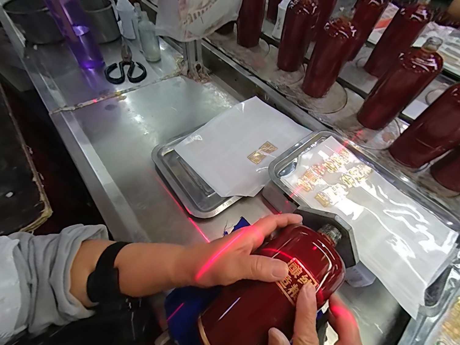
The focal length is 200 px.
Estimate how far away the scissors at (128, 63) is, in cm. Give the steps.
Opposite edges: (121, 46), (145, 78)
Actual size across the line of sight ≈ 12.0 cm
Apparent size = √((145 - 121)² + (78 - 46)²) = 40 px
Depth = focal length · actual size / apparent size = 200 · 12.0 / 40 = 60.0 cm
